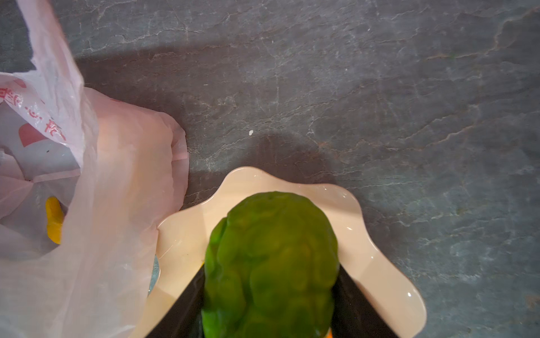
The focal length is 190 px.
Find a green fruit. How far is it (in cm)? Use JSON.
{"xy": [272, 263], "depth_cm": 7.0}
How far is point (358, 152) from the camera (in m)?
0.237
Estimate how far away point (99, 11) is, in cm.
32.7
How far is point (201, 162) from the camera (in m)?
0.261
